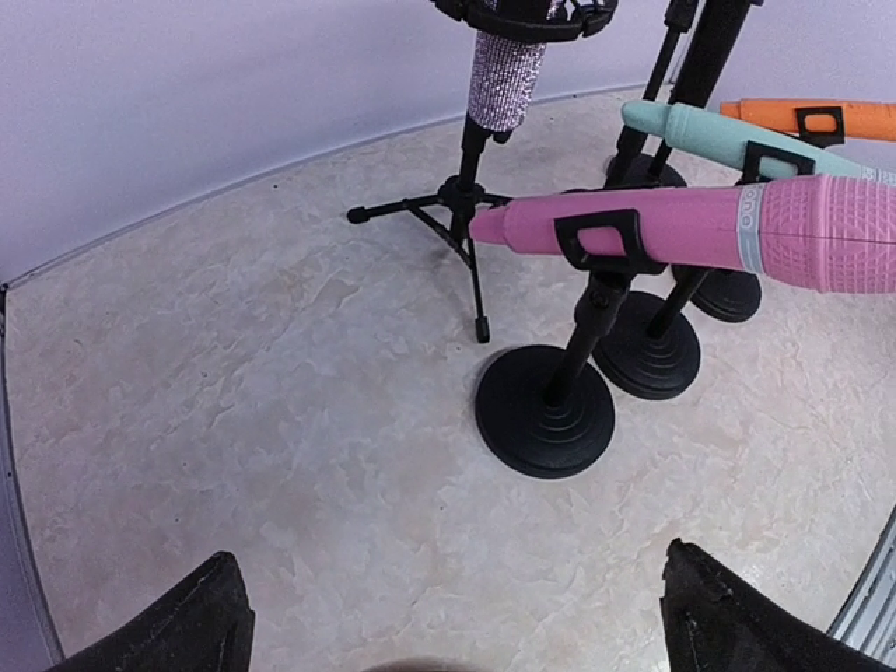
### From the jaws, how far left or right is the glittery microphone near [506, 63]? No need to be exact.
I'd say 1 in right.

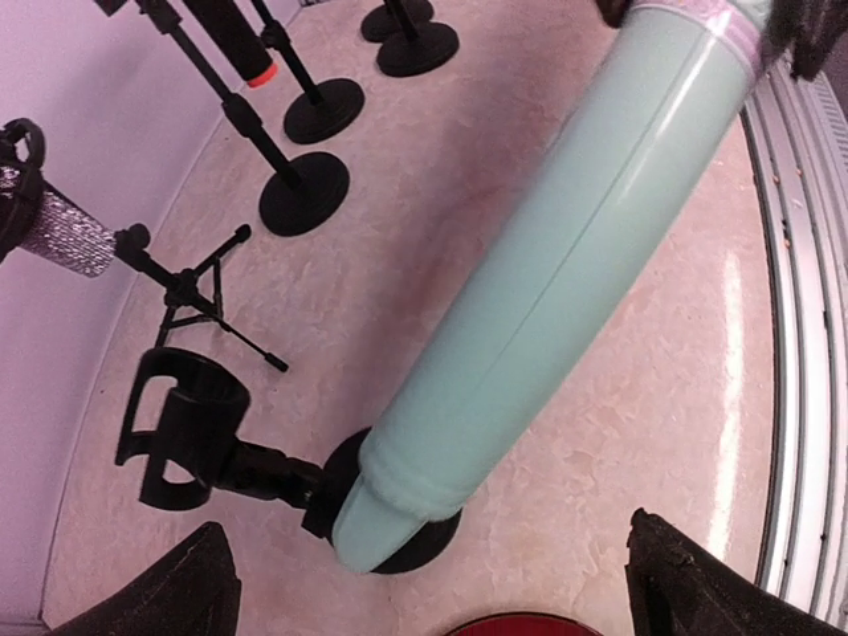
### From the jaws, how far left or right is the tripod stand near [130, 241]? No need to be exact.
I'd say 9 in left.

